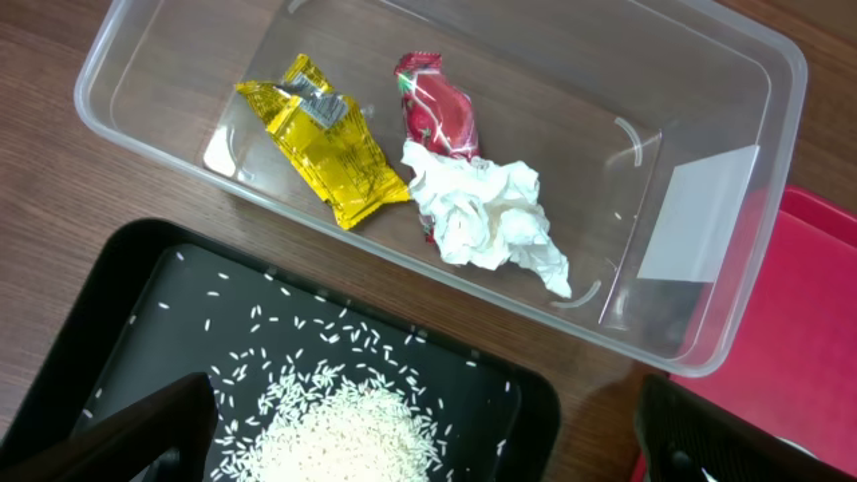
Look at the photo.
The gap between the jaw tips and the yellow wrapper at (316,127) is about one hundred seventy-eight millimetres.
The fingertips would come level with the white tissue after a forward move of one hundred fifty-nine millimetres.
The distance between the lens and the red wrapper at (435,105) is two hundred fifty-nine millimetres.
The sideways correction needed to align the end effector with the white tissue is twenty-seven millimetres to the right.
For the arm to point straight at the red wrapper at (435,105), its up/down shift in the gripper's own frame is thirty-two millimetres up.
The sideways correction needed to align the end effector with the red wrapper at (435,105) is four millimetres to the right.
